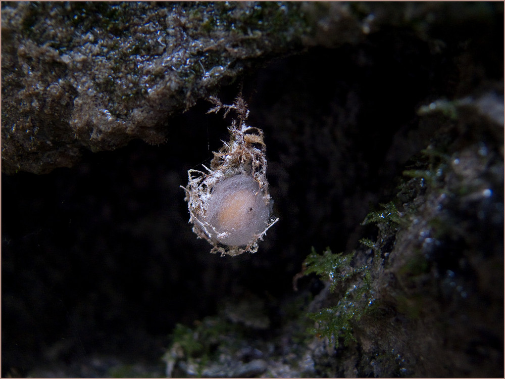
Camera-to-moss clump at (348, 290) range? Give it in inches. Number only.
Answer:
1.8
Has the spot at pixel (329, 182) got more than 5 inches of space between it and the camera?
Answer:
No
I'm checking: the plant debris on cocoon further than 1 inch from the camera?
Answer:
Yes
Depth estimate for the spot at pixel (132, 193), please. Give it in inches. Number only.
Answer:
2.2
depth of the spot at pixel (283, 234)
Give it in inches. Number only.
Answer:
2.1
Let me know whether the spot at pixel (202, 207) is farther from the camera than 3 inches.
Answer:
No
